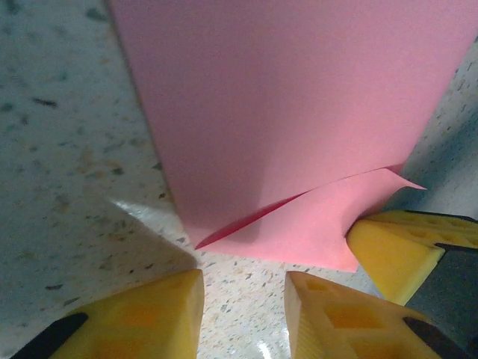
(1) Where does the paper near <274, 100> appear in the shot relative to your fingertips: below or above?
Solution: above
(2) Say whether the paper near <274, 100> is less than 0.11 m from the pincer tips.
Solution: yep
